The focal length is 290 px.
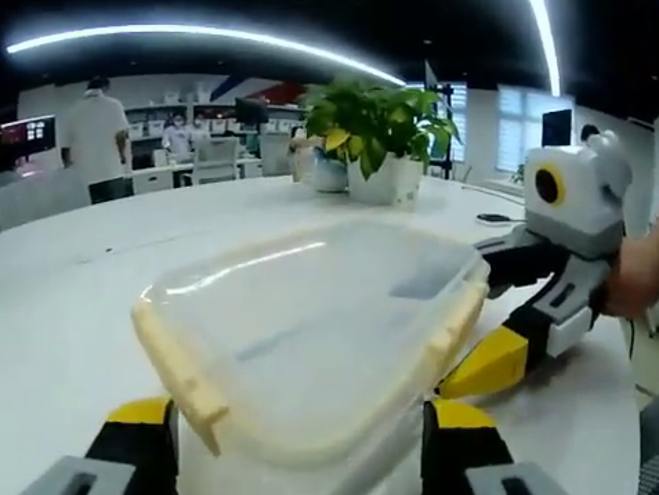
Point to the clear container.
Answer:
[314, 332]

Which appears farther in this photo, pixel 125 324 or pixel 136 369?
pixel 125 324

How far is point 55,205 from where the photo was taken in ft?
2.649

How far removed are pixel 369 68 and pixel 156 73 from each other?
3937mm

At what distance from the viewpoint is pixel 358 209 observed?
619 mm

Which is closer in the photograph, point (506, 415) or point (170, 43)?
point (506, 415)

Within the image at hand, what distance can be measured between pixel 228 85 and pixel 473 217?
6028 mm

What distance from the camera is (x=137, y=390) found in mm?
128

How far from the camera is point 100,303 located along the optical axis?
209 mm

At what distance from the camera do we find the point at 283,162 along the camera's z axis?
2261mm

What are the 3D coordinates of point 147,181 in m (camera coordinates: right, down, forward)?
(-1.697, -0.654, 2.322)

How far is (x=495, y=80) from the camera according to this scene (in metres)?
4.241

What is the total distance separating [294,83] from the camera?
5890 millimetres

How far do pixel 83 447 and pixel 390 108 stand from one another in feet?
2.292

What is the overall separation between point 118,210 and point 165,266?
1.619 ft

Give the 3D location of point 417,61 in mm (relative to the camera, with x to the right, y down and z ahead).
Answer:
(1620, -3263, 4208)

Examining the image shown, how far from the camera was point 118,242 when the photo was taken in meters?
0.372

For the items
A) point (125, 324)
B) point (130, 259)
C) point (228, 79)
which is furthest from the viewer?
point (228, 79)
